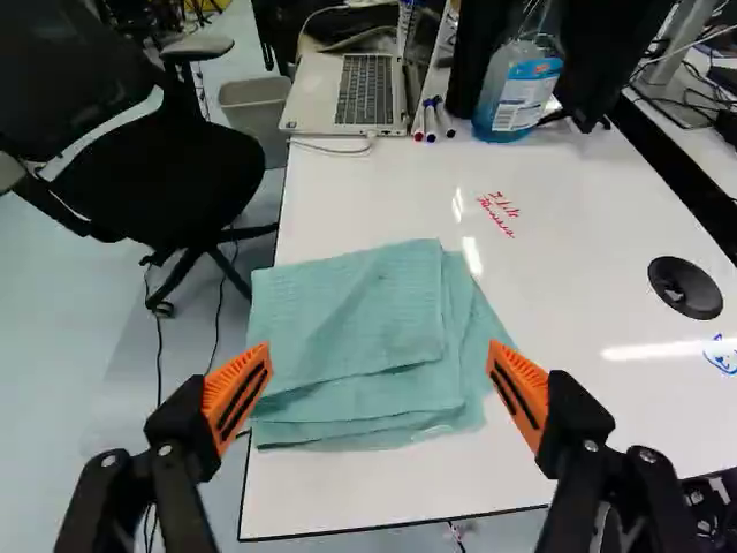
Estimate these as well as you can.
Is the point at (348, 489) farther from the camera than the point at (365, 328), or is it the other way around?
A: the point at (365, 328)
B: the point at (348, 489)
A: the point at (365, 328)
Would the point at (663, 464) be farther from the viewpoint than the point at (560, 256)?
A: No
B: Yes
A: No
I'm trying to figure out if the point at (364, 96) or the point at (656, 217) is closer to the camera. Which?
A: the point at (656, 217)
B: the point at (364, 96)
A: the point at (656, 217)
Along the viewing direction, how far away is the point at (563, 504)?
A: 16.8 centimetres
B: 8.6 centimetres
B: 8.6 centimetres
